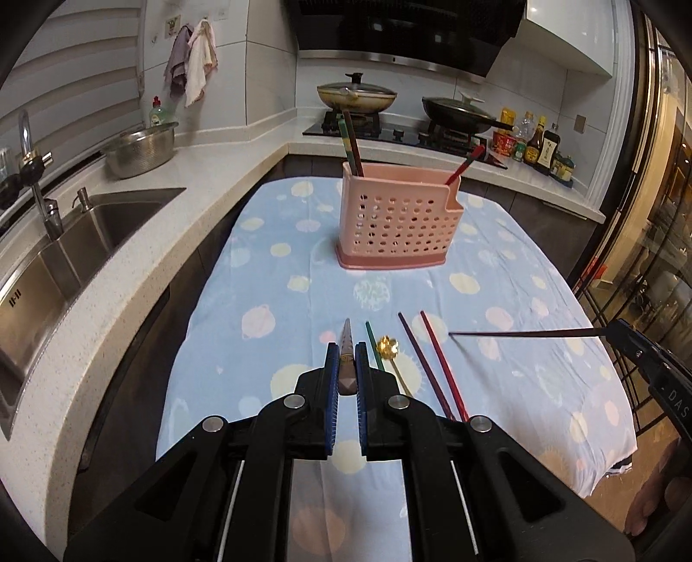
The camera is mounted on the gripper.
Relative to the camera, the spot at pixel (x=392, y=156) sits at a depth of 74.9 centimetres.
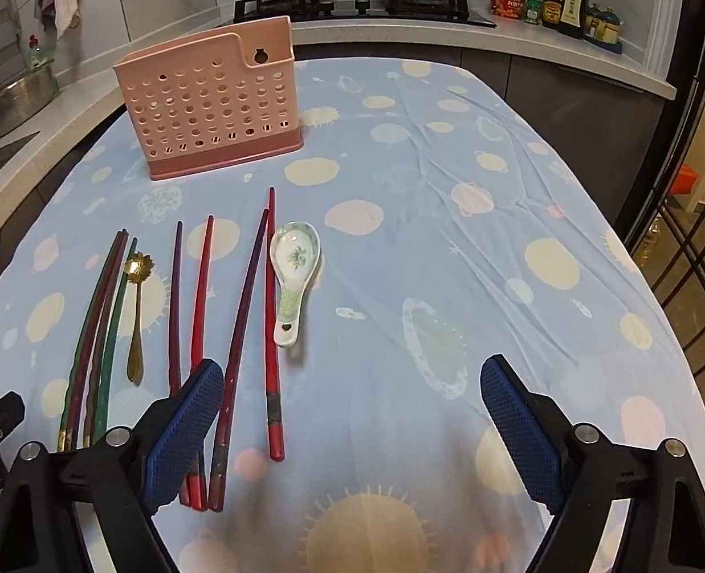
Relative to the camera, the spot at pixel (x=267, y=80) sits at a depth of 29.9 centimetres.
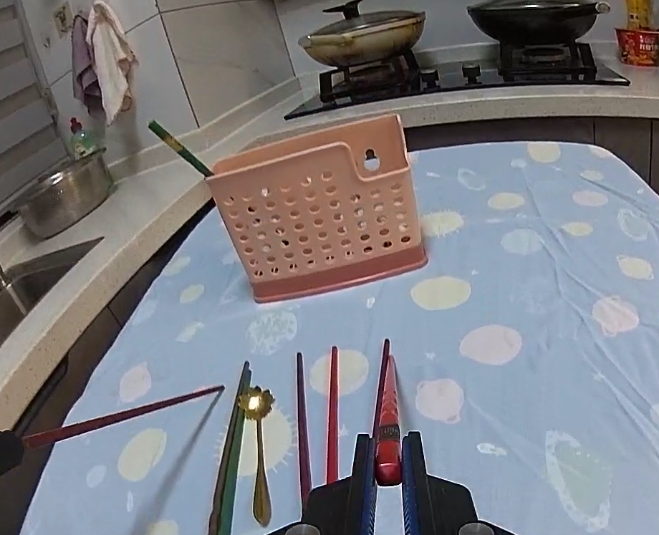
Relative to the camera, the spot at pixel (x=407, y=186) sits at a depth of 40.4 centimetres.
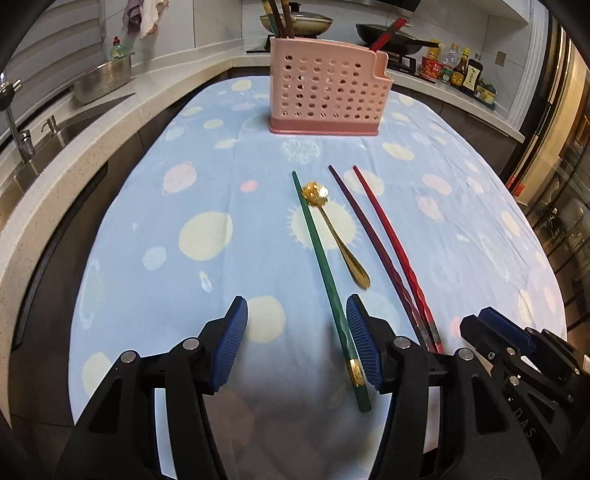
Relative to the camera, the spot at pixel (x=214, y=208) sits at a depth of 21.3 centimetres.
